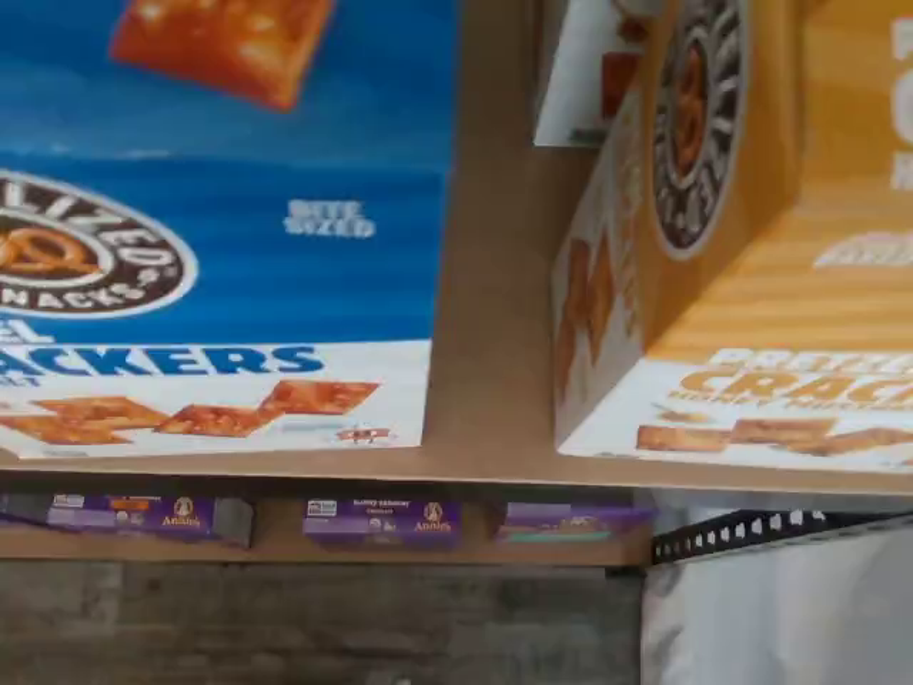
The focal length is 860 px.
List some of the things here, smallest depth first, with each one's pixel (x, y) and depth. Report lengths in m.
1. blue cracker box: [221, 220], 0.133 m
2. yellow cracker box: [732, 283], 0.148 m
3. purple snack box: [187, 518], 0.750 m
4. purple snack box: [417, 524], 0.758 m
5. purple snack box: [522, 521], 0.800 m
6. black perforated metal bracket: [741, 530], 0.805 m

